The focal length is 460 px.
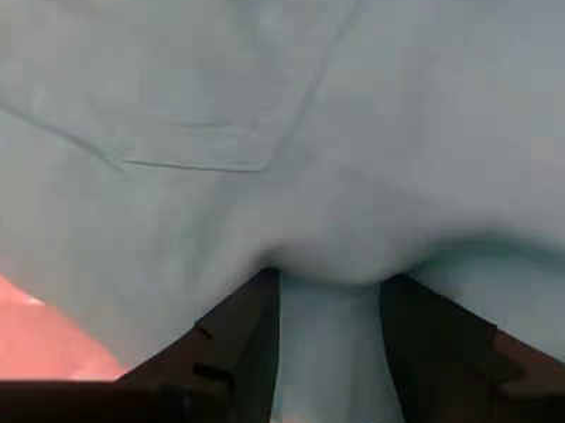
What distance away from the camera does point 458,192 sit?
0.364 feet

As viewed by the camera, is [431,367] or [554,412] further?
[431,367]

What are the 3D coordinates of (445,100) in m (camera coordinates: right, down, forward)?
(0.041, -0.028, 0.116)

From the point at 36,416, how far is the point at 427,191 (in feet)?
0.320

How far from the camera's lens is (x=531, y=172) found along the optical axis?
109 mm

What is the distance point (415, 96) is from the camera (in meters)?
0.117

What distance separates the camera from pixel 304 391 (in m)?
0.115

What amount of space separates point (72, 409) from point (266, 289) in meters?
0.059

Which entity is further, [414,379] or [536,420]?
[414,379]

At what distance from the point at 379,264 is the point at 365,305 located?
11mm

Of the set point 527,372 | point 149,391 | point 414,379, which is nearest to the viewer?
point 149,391

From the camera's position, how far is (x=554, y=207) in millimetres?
106

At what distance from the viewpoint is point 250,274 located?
0.395 feet

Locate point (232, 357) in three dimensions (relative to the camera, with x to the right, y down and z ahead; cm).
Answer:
(-0.7, 2.0, 6.4)

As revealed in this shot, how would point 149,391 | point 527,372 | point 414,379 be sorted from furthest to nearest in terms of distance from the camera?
point 414,379
point 527,372
point 149,391

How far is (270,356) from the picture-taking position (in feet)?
0.300

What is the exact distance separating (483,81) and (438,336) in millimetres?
72

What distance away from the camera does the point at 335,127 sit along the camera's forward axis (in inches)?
4.70

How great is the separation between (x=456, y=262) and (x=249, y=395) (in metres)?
0.067

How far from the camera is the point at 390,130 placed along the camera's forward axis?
4.59 inches

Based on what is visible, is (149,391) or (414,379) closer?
(149,391)

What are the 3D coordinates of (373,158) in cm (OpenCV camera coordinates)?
(2.3, -1.3, 11.6)
